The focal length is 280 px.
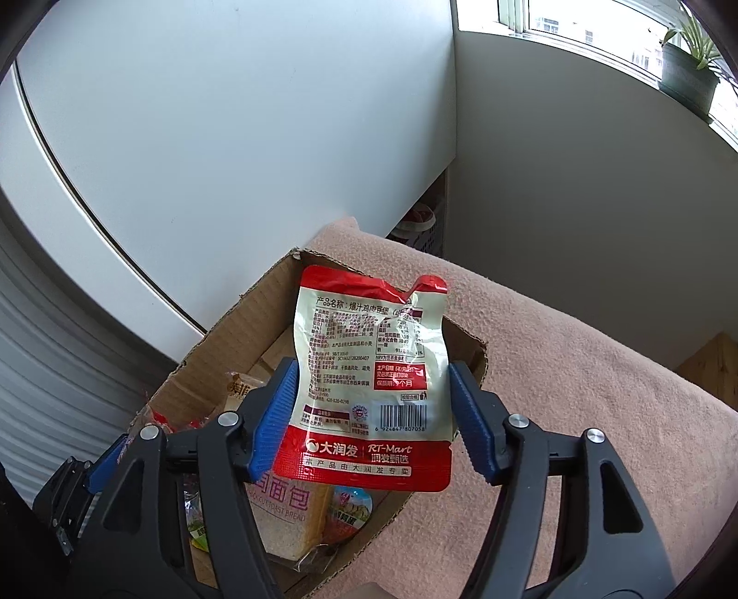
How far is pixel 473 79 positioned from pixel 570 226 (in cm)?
39.3

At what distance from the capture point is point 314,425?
0.342 feet

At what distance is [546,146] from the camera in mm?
442

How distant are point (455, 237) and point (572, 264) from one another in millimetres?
348

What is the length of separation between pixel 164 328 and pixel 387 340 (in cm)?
19.8

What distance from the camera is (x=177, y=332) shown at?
208mm

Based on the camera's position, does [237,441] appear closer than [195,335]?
Yes

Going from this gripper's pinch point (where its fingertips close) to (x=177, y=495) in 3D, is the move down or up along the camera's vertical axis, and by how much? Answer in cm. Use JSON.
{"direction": "down", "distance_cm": 2.4}

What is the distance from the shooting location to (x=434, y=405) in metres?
0.105

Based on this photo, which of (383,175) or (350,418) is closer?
(350,418)

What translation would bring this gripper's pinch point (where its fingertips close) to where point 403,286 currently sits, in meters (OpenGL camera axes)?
(0.029, 0.041, -0.124)

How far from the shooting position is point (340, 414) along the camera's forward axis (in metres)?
0.106

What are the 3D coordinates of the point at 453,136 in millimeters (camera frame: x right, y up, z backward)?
(187, 346, -550)

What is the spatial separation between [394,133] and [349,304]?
1.138 ft

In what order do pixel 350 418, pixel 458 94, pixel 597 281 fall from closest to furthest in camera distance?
pixel 350 418 → pixel 458 94 → pixel 597 281

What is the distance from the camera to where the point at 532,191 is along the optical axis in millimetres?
541

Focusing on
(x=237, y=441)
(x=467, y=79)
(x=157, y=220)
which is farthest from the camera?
(x=467, y=79)

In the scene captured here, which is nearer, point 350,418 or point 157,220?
point 350,418

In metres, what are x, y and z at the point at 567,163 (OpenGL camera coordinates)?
(0.405, 0.263, -0.437)

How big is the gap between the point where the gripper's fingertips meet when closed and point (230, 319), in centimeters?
12.3

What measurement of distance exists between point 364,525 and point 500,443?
0.124 metres

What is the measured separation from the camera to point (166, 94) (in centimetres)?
12.3

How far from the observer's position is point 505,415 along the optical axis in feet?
0.258

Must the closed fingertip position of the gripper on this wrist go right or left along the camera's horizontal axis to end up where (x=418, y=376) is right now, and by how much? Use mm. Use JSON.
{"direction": "right", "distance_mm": 18}

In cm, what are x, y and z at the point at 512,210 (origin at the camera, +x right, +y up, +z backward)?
(34.8, 19.6, -61.3)

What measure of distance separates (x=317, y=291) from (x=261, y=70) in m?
0.206

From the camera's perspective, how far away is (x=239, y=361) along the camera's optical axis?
0.213 m
